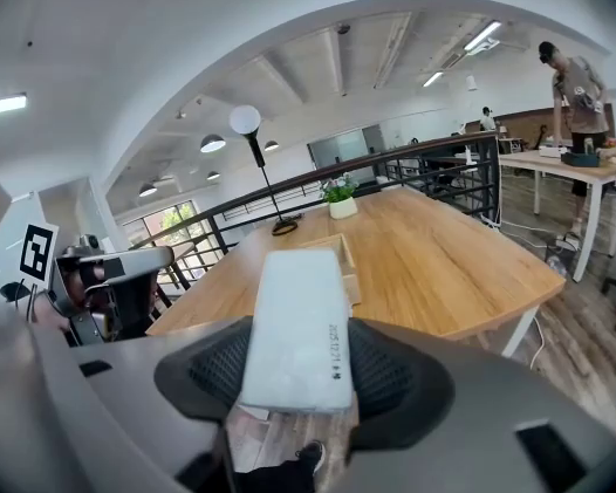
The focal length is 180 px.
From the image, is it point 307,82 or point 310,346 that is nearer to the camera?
point 310,346

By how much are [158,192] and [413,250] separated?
272.30 inches

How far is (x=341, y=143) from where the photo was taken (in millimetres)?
5995

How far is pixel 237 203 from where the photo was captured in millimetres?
1468

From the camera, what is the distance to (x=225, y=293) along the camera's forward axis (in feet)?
1.65

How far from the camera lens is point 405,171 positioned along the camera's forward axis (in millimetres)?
3681

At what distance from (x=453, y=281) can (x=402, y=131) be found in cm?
662.7

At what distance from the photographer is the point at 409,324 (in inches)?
9.67

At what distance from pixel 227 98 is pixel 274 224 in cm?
469.2

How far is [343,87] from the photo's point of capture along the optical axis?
4417 millimetres

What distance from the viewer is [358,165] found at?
114.9 cm

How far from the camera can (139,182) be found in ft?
13.40

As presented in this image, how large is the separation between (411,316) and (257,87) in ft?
17.77

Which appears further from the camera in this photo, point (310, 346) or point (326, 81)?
point (326, 81)

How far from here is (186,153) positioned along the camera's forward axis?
492.4cm

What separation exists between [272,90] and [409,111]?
433.9 cm

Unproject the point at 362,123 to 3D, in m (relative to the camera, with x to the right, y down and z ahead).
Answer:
(1.916, -4.175, 5.143)

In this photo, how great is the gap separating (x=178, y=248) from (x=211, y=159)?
19.107ft

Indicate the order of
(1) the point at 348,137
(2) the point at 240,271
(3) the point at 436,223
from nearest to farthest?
(3) the point at 436,223, (2) the point at 240,271, (1) the point at 348,137

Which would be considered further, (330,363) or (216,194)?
(216,194)

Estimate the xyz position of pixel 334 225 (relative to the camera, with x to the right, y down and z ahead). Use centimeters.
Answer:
(11.5, -9.1, 75.9)

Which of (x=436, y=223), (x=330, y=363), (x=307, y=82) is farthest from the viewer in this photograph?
(x=307, y=82)

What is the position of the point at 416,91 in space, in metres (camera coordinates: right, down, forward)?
(3.525, -4.809, 3.954)
